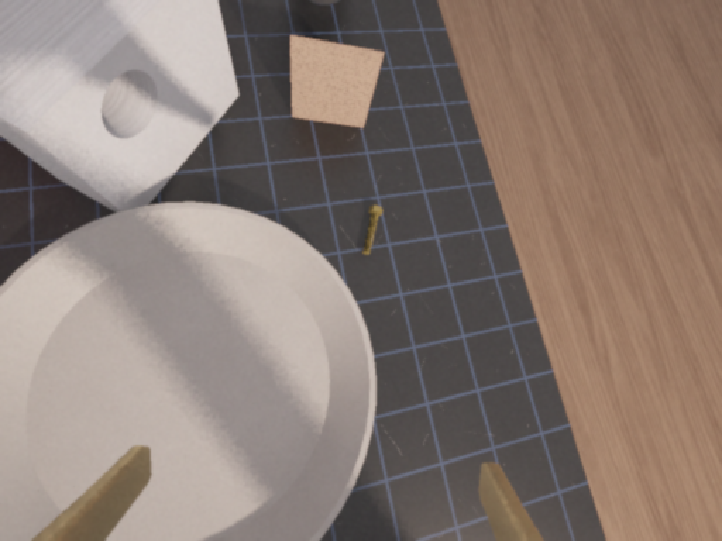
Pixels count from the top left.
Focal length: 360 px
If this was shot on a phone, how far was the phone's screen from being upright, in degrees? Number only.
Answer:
73
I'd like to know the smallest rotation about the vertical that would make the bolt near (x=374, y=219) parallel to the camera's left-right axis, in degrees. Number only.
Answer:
78
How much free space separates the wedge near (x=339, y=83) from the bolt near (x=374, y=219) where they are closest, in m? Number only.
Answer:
0.07
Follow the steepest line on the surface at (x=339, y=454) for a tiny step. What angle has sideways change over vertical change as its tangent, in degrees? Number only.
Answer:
49
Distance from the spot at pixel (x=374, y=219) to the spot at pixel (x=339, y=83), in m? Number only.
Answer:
0.10
